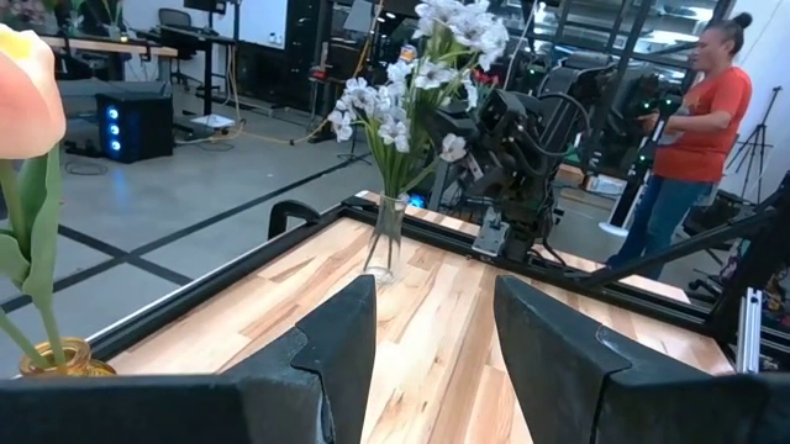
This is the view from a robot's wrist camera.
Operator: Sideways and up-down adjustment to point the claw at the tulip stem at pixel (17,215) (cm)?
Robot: 16.8 cm left, then 0.4 cm up
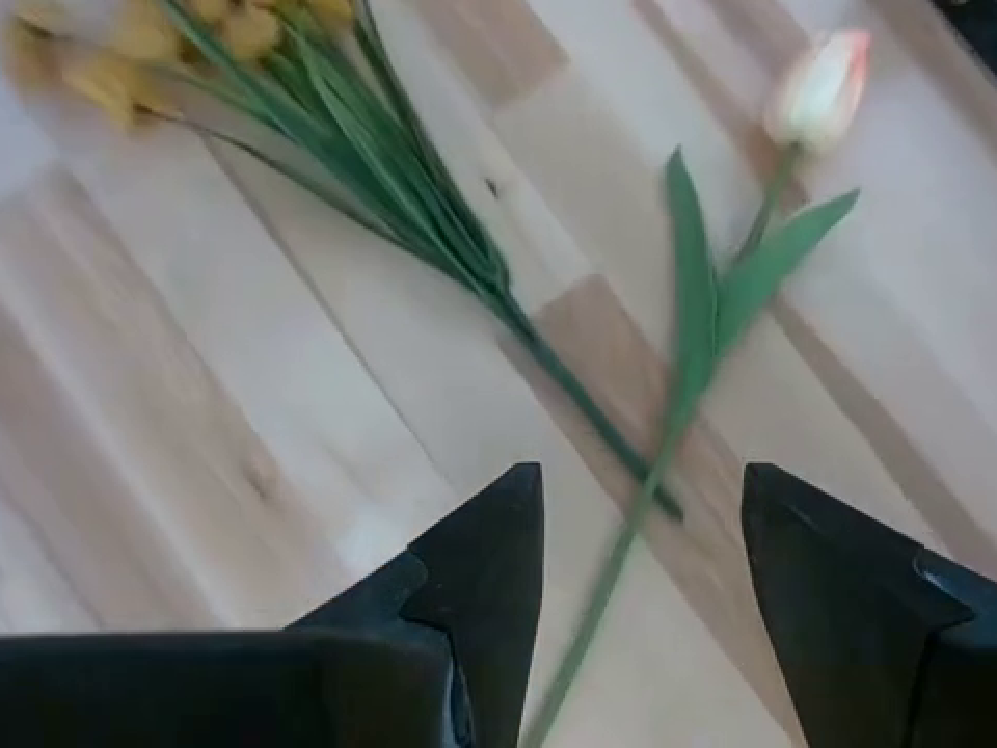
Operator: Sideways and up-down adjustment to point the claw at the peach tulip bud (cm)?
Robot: 7.2 cm right, then 6.6 cm up
